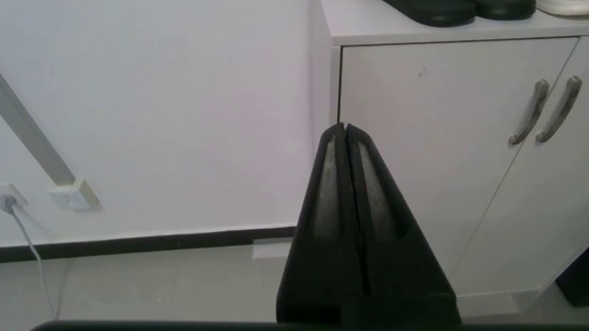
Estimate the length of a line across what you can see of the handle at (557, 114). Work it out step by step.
True span: about 10.0 cm
Edge pixels: (542, 143), (579, 77)
Apparent span = sqrt((579 - 542)^2 + (143 - 77)^2) = 76 px
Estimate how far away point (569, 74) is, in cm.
40.1
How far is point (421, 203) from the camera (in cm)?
53.6
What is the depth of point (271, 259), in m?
1.019
